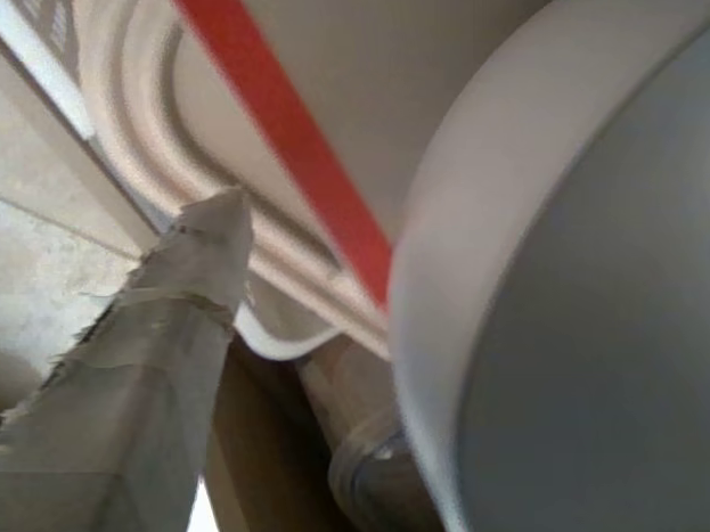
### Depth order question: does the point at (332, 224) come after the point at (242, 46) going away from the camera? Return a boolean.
true

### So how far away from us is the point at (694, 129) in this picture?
0.134 m

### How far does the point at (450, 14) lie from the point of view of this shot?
0.128 m

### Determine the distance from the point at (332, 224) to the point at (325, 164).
0.013 m

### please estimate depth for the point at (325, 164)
0.136 m

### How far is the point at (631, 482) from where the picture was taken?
0.143 m

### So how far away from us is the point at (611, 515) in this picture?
0.138 m

